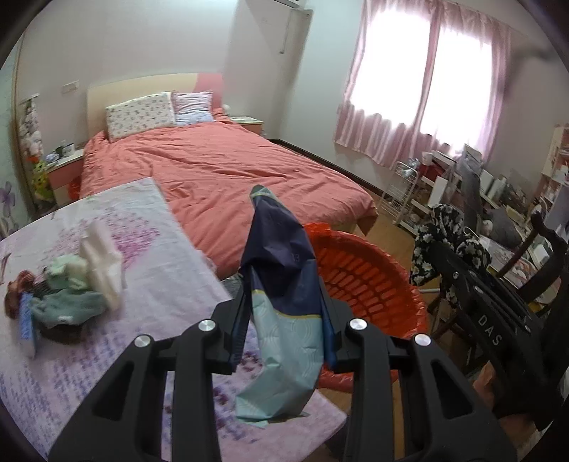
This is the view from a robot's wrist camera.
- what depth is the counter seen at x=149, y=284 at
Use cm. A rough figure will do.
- ~23 centimetres
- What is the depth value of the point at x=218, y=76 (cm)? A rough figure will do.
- ~189 centimetres
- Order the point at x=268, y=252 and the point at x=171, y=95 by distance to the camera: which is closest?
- the point at x=268, y=252
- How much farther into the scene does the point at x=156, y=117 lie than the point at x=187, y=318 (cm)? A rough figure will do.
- ~132 centimetres
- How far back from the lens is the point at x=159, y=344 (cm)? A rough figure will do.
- ~6 centimetres
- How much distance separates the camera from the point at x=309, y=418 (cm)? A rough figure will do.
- ~15 centimetres
